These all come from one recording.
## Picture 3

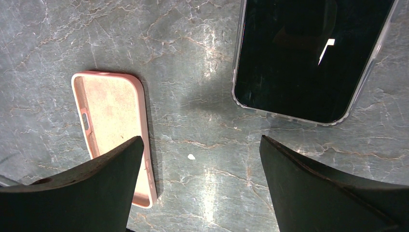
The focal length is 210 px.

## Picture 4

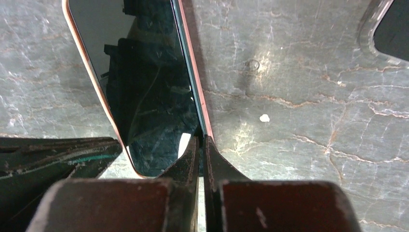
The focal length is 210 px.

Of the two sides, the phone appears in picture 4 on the left.
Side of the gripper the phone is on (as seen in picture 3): right
